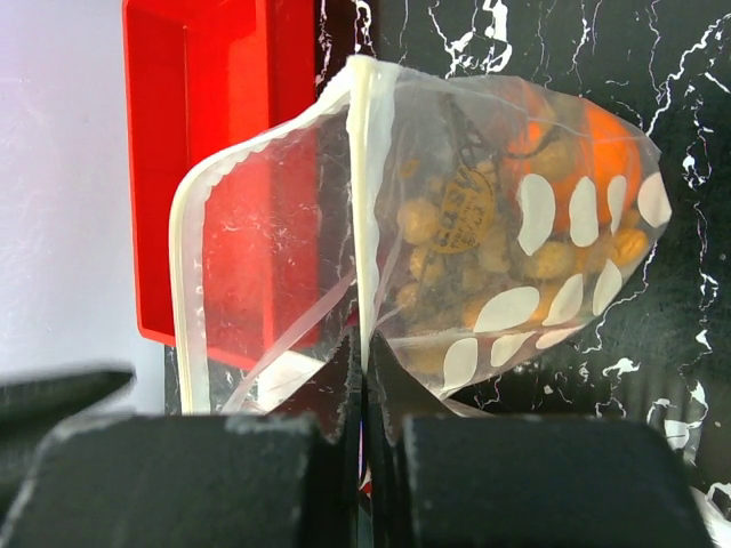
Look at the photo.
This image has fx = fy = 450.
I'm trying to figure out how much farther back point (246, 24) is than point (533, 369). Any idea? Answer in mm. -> Looks like 192 millimeters.
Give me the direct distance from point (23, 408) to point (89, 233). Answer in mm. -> It's about 654 millimeters.
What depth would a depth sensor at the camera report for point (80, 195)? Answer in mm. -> 651 millimeters from the camera.
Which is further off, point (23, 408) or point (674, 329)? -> Point (674, 329) sits farther back.
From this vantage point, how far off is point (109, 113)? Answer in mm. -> Approximately 658 millimeters.
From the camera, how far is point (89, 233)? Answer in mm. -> I'd estimate 669 millimeters.
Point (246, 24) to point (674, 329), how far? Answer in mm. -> roughly 533 millimeters
